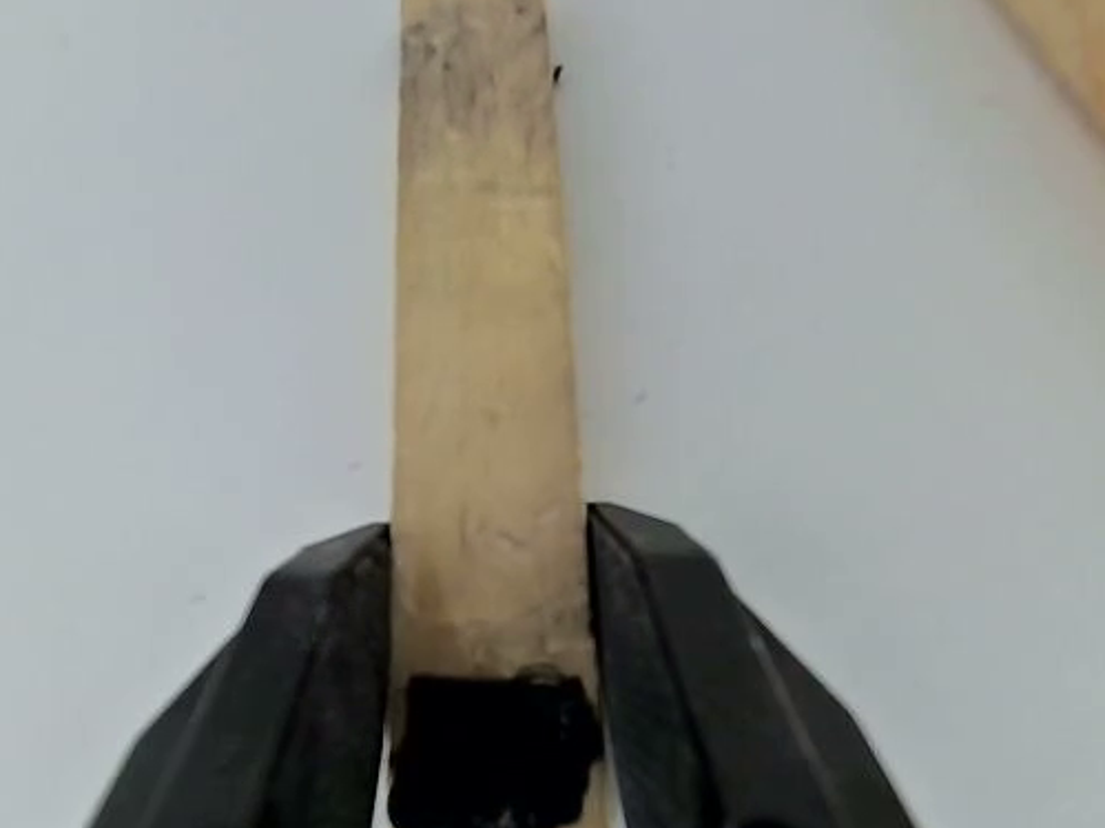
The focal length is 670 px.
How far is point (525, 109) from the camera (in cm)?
11.2
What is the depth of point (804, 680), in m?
0.062
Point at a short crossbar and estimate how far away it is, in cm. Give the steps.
Location: (477, 277)
Endpoints: (394, 409), (575, 395)
Size in the image = √((575 - 394)² + (409 - 395)²) = 182 px
Real size ≈ 2.6 cm
Depth = focal length × real size / size in the image = 670 × 2.6 / 182 = 9.6 cm
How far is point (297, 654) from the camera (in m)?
0.065
